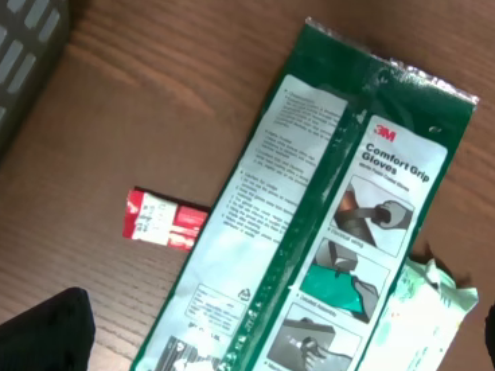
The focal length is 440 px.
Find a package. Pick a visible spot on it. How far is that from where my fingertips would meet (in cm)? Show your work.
Where the fingertips would meet: at (283, 314), depth ~ 9.5 cm
Package: at (261, 334), depth ~ 28.2 cm
Forward = object depth - fingertip depth = 28.2 - 9.5 = 18.7 cm
Right of the fingertips ~ -1.6 cm
Down from the fingertips ~ 7.9 cm
Straight-line distance = sqrt(forward**2 + right**2 + down**2) = sqrt(18.7**2 + (-1.6)**2 + 7.9**2) = 20.4 cm
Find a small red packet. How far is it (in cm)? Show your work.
Position in the image: (166, 219)
Edge pixels: (156, 244), (170, 197)
Size in the image = sqrt((170 - 156)**2 + (244 - 197)**2) = 49 px
Actual size ~ 3.4 cm
Depth = focal length * actual size / size in the image = 440 * 3.4 / 49 = 30.5 cm
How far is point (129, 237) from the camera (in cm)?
30.6
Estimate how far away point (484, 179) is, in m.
0.344
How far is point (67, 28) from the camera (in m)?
0.314
